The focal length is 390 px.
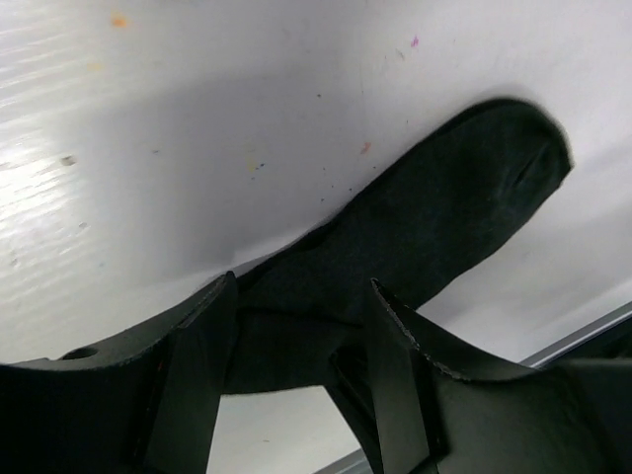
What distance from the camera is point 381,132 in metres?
0.15

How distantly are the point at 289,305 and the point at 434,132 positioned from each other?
98mm

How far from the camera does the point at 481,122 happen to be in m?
0.16

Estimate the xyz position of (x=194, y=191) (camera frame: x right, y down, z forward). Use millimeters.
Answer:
(-43, -17, 138)

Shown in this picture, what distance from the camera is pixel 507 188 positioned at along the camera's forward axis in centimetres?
18.3

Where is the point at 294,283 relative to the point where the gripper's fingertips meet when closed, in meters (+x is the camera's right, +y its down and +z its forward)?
(-0.003, 0.002, 0.022)

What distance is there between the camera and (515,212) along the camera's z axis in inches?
7.73

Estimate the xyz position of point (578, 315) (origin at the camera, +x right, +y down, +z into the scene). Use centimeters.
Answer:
(22.7, 6.5, 32.9)

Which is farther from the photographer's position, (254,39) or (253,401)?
(253,401)

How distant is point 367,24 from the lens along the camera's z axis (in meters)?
0.13

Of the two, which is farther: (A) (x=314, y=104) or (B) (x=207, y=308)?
(A) (x=314, y=104)

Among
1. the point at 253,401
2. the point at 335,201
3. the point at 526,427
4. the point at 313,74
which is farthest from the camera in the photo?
the point at 253,401

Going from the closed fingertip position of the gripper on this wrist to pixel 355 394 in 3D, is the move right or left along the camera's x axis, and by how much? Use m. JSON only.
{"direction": "right", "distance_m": 0.025}

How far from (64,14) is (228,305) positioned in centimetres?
9.6

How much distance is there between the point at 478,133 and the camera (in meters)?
0.17

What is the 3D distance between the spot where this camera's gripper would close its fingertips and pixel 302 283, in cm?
2.3

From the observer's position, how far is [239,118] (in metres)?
0.13

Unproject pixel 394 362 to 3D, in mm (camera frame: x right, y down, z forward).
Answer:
(19, 29, 91)

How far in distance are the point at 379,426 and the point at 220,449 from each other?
16.0cm

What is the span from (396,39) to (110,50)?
0.09 meters

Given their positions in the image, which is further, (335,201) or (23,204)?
(335,201)

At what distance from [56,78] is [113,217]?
45 millimetres

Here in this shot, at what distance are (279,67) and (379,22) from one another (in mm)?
38

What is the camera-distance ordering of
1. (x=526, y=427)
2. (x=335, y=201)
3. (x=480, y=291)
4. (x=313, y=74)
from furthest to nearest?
(x=480, y=291) > (x=335, y=201) > (x=313, y=74) > (x=526, y=427)

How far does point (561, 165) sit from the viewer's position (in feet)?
0.64

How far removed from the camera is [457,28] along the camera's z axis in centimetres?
14.2

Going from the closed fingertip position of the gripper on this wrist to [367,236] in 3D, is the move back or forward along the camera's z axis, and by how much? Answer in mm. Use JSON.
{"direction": "forward", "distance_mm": 25}
